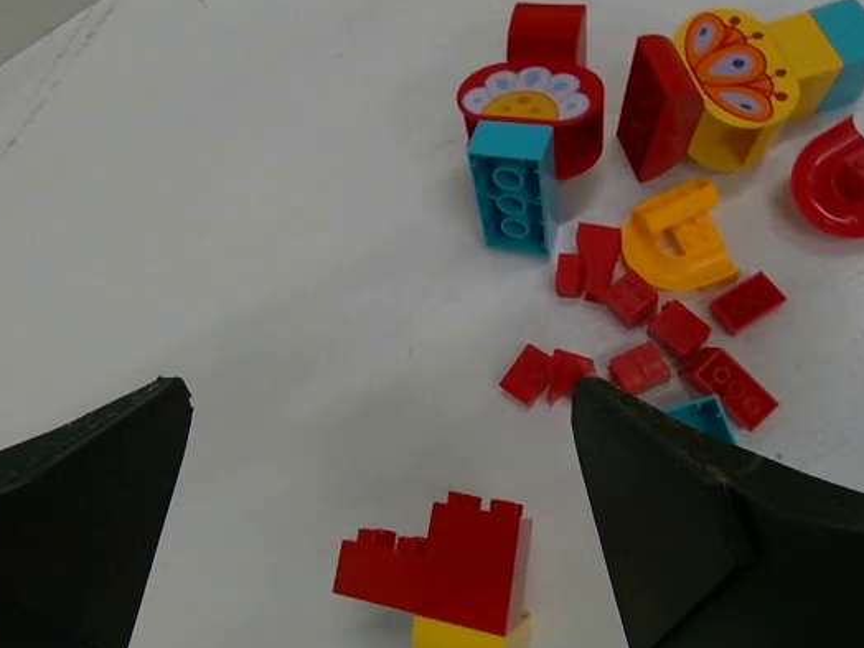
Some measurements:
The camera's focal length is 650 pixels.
- I want to know how far the teal brick at [863, 46] is from the red stepped brick at [756, 295].
- Approx. 4.2 inches.
- how wide would u say the red stepped brick at [756, 295] is
- Approx. 0.7 inches.
- distance from camera to the teal brick at [863, 46]?
- Approx. 10.1 inches.
- Longest side of the red stepped brick at [756, 295] — how long?
- Approx. 1.1 inches.
- How far is the red stepped brick at [756, 295] from me, looking through this camera?
- Approx. 10.4 inches.
